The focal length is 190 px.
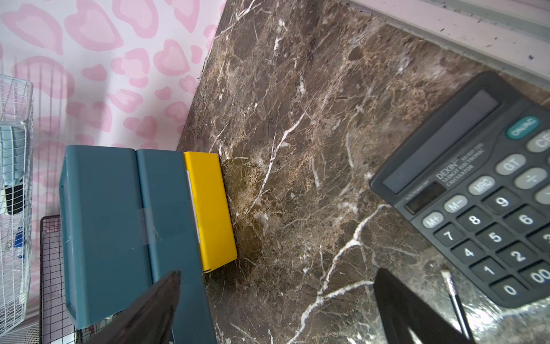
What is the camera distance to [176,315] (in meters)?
0.265

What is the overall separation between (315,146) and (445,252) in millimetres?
173

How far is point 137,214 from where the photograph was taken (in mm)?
272

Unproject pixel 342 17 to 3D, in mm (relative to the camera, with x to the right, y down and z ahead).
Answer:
(90, -186, 248)

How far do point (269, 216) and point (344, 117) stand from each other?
189 mm

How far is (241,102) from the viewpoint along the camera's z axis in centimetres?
37.2

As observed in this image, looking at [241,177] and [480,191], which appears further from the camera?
[241,177]

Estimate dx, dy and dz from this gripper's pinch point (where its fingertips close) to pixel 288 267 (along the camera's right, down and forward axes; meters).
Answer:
(0.025, 0.091, 0.213)

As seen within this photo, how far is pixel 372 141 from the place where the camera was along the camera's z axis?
22.8 cm

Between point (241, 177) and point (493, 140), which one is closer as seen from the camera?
point (493, 140)

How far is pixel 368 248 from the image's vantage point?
0.234m

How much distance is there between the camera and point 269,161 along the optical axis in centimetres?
32.9

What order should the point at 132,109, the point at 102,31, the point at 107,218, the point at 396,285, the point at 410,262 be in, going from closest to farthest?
1. the point at 396,285
2. the point at 410,262
3. the point at 107,218
4. the point at 102,31
5. the point at 132,109

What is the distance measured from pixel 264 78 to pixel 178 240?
28.2 centimetres

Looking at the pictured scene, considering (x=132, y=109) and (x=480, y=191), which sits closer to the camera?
(x=480, y=191)

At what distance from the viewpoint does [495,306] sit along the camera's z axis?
16.9 cm

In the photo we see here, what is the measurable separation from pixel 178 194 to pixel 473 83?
37.3cm

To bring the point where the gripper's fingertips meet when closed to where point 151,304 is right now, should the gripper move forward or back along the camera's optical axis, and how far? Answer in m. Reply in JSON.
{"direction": "back", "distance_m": 0.020}

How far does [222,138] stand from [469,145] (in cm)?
37.3

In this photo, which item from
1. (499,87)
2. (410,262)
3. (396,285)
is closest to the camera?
(396,285)

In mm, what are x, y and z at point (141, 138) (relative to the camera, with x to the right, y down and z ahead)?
(-348, -83, 510)

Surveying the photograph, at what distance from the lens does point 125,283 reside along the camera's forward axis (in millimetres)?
232

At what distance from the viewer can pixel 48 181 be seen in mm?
452

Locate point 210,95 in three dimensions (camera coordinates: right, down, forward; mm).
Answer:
(-142, -163, 438)

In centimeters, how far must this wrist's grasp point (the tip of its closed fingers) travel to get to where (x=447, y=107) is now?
18.3

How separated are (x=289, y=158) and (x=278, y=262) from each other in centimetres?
16.2

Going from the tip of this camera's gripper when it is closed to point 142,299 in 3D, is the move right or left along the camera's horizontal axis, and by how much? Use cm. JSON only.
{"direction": "left", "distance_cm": 5.1}
